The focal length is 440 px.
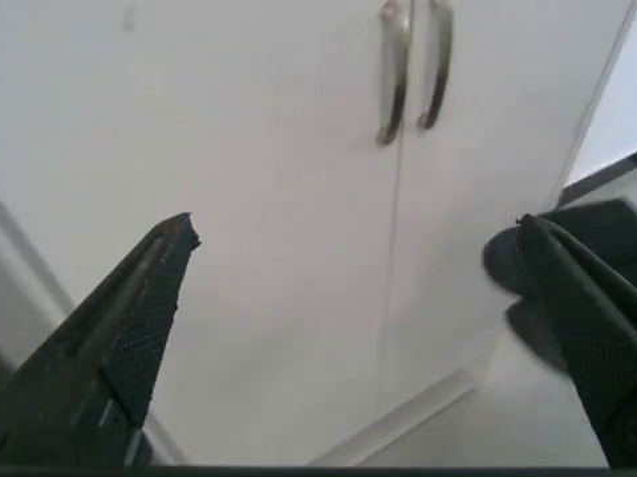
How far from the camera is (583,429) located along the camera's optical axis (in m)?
0.768

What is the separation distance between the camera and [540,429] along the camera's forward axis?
2.533 feet

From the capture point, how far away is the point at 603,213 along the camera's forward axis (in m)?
0.418

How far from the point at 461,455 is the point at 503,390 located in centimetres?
15.9

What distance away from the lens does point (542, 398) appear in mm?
813

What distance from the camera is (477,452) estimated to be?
749 mm

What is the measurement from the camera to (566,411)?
79.5 cm

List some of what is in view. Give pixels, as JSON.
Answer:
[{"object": "black slippers", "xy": [504, 260]}, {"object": "handles", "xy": [401, 77]}]

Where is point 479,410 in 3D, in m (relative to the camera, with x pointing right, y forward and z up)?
(0.302, 0.801, -0.323)

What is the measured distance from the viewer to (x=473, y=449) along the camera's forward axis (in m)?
0.753

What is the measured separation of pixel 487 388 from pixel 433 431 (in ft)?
0.481

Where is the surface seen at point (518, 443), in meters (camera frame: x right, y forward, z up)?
(0.357, 0.758, -0.366)

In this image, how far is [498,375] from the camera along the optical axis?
33.20 inches
